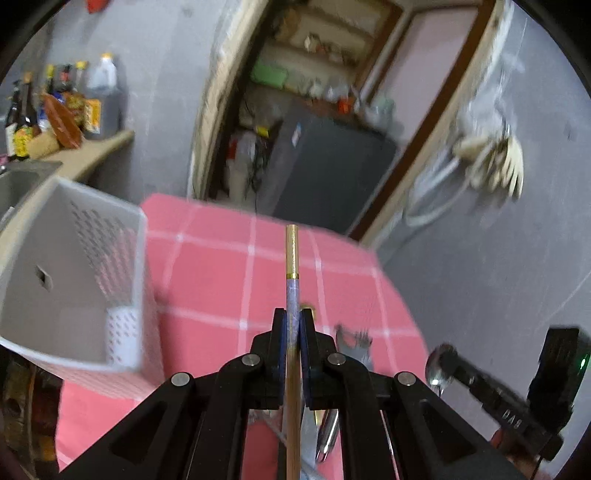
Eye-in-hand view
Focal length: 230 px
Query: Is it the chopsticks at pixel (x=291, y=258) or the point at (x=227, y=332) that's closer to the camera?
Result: chopsticks at pixel (x=291, y=258)
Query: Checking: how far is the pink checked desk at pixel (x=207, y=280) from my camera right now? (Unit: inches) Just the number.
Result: 10.5
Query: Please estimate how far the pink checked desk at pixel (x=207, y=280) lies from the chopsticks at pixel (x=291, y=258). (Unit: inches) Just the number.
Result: 6.9
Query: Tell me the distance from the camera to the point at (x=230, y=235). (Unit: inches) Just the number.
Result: 12.6
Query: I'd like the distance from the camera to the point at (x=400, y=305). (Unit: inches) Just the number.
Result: 13.4
